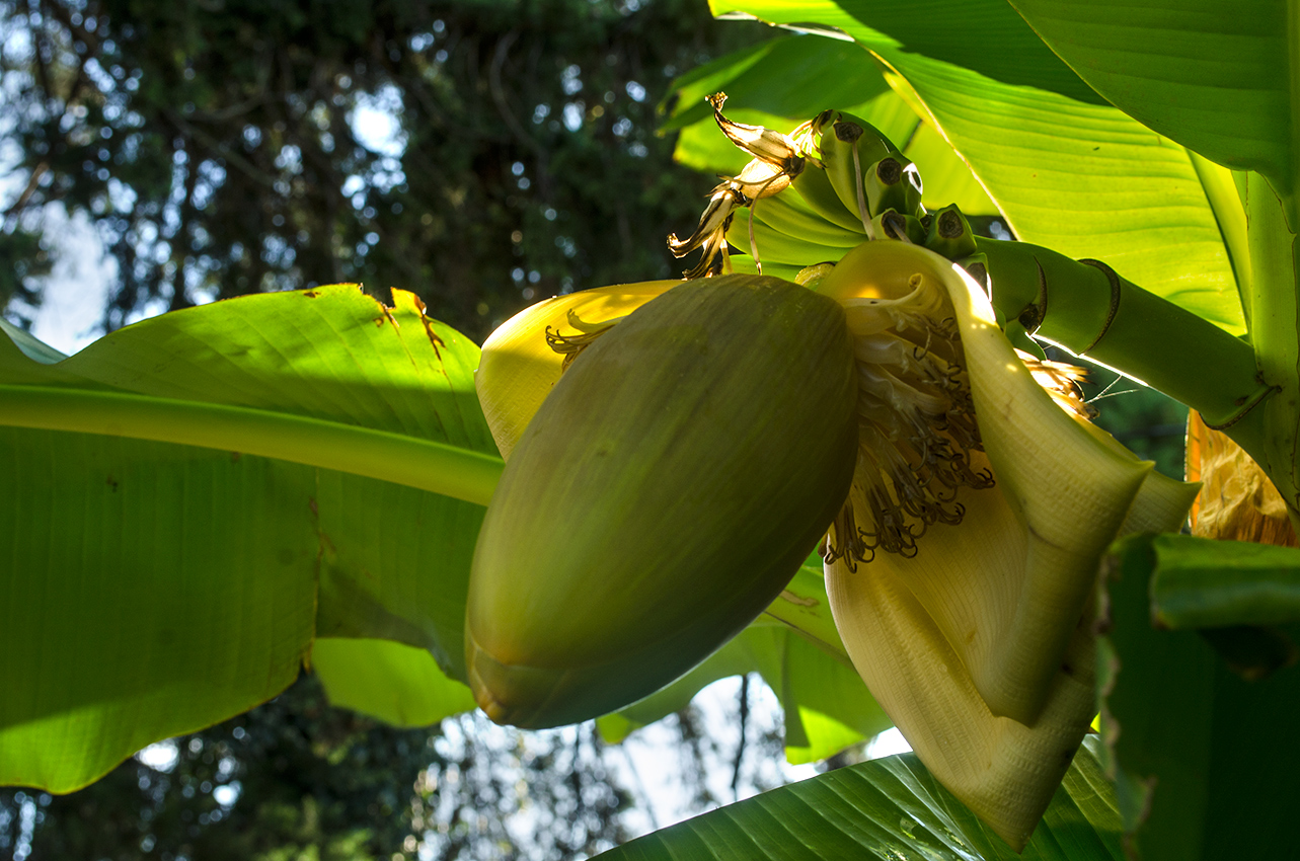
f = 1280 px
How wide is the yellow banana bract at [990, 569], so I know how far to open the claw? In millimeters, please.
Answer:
about 134 mm
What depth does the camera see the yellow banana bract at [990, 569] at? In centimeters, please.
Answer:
about 51.5 cm
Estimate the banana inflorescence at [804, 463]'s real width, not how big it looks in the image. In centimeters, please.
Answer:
about 26.7 cm
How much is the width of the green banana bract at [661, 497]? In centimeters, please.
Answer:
about 13.1 cm
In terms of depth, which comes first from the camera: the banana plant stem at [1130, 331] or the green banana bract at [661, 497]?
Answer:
the green banana bract
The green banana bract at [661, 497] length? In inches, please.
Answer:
about 7.5 in
